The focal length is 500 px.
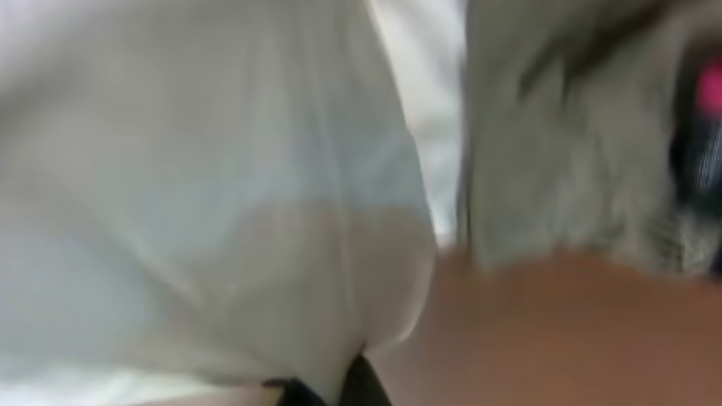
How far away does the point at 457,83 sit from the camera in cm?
22.8

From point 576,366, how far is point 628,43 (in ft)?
0.737

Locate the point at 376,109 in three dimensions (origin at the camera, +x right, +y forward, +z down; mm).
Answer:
(7, 223, -41)

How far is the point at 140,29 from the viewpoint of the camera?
19.2 cm

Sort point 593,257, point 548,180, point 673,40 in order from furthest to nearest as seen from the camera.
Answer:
point 593,257 → point 548,180 → point 673,40

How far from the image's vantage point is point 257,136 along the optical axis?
210 mm

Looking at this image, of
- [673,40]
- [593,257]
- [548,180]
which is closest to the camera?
[673,40]

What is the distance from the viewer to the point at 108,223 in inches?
8.43

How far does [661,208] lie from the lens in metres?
0.227

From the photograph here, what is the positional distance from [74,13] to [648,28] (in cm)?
22.2

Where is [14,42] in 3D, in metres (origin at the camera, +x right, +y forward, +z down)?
(-0.135, 0.187, -0.063)

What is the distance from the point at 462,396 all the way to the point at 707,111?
0.712 ft

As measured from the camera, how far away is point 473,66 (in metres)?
0.220

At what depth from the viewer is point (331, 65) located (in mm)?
210

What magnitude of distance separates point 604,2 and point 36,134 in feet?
0.781

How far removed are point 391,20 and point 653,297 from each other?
252 mm

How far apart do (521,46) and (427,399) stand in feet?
0.729

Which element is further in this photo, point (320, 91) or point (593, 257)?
point (593, 257)

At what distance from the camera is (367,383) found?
0.080 m

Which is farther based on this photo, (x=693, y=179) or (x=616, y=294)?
(x=616, y=294)

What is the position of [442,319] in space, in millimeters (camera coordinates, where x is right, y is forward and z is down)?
(48, 298, 69)

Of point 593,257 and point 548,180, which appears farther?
point 593,257

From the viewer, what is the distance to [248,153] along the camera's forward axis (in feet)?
0.693
